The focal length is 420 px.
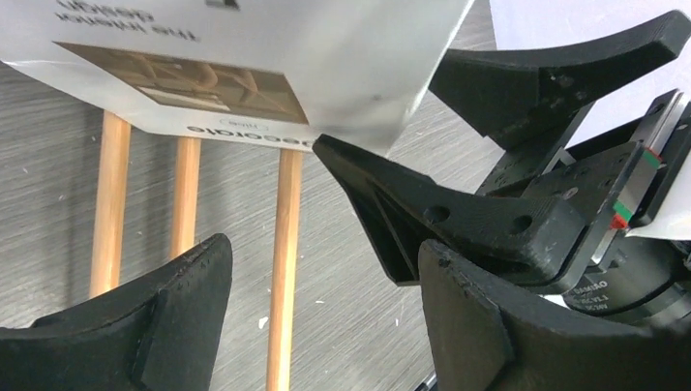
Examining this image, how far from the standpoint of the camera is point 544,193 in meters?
0.158

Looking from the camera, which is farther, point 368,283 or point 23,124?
point 368,283

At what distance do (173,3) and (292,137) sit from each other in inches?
4.76

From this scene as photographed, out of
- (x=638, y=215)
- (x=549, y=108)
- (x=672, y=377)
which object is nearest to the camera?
(x=672, y=377)

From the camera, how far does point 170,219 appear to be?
0.995 ft

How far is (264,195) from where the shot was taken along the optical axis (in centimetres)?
36.0

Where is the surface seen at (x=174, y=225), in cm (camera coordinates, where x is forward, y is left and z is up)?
(27.2, 11.3, -2.0)

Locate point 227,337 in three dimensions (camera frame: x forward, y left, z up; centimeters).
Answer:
(33.7, 9.6, -11.5)

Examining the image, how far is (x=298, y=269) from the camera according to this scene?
38.6 centimetres

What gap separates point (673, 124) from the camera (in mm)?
148

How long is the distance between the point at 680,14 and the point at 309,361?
364mm

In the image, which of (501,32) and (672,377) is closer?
(672,377)

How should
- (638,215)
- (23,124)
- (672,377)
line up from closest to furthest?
(672,377), (638,215), (23,124)

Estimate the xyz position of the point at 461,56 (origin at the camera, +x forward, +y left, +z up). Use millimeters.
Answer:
(209, -57, 69)

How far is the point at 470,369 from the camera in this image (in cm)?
9.3

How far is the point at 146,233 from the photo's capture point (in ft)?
0.958

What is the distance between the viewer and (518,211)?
13.1 cm

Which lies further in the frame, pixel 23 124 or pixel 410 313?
pixel 410 313

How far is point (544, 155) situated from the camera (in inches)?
7.30

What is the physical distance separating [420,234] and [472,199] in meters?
0.037

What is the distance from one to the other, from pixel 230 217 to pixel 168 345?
25.6 cm

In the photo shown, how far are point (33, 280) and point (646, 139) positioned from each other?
0.317m
